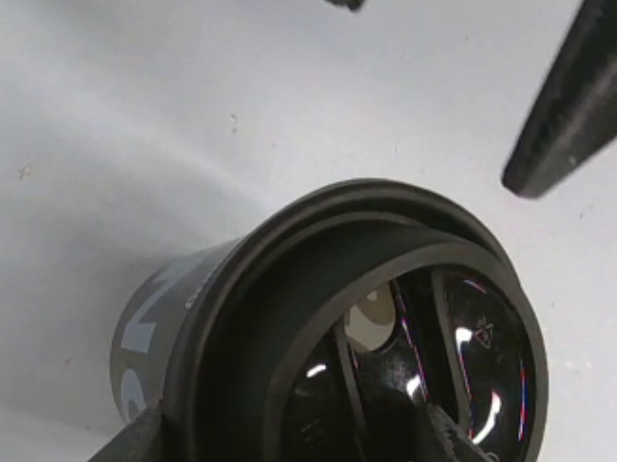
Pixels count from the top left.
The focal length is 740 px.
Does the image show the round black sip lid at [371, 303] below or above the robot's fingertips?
The round black sip lid at [371, 303] appears above the robot's fingertips in the image.
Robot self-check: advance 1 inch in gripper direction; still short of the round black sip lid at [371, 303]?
No.
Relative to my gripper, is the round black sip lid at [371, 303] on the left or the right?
Going by the photo, right.
